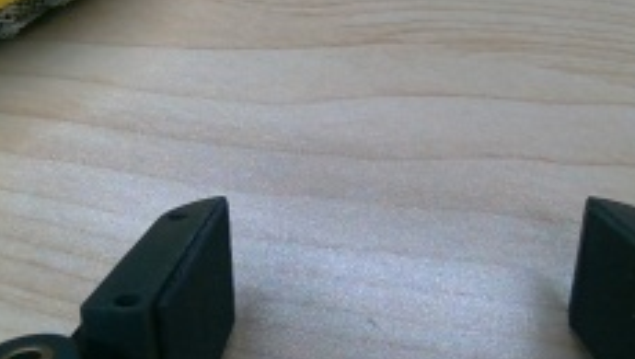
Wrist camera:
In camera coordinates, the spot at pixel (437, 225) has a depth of 11.6 centimeters.
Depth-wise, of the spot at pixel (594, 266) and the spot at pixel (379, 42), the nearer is the spot at pixel (594, 266).
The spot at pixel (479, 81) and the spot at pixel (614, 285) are 6.7 centimeters apart.
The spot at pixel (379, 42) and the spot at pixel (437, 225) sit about 4.9 centimeters from each other.
